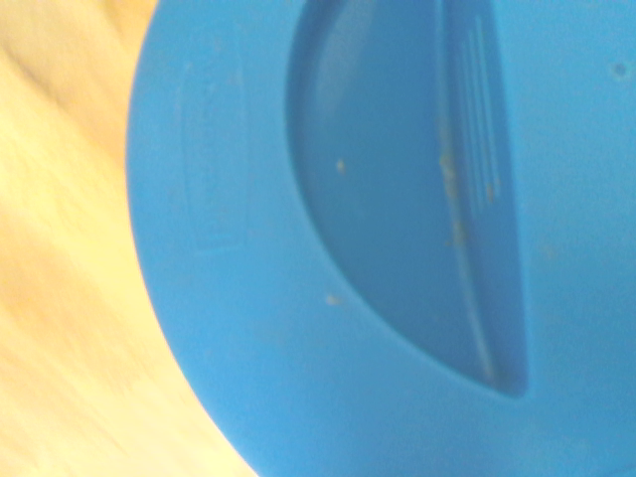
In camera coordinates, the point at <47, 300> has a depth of 35.6 cm.
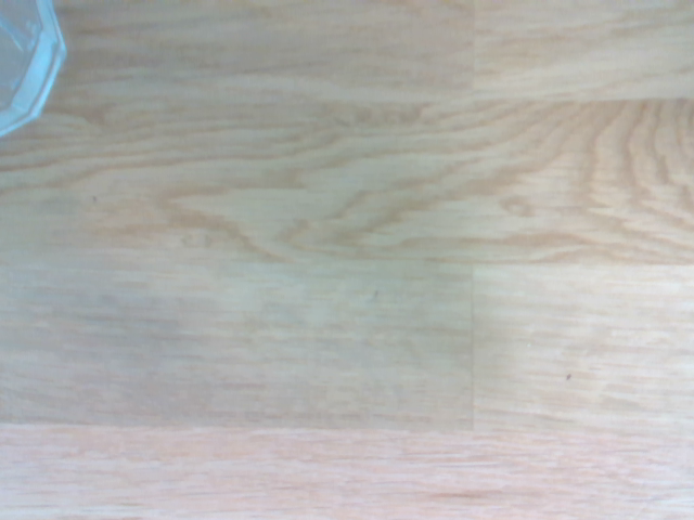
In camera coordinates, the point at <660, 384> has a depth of 19.7 cm.
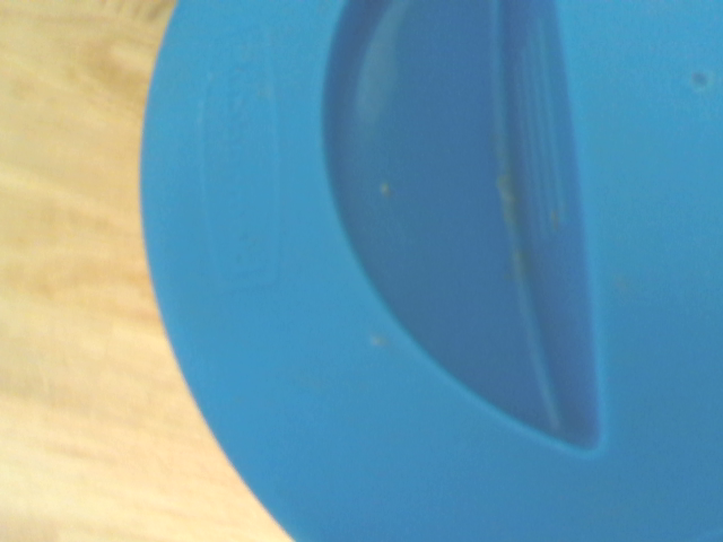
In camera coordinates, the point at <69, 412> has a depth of 37.0 cm.
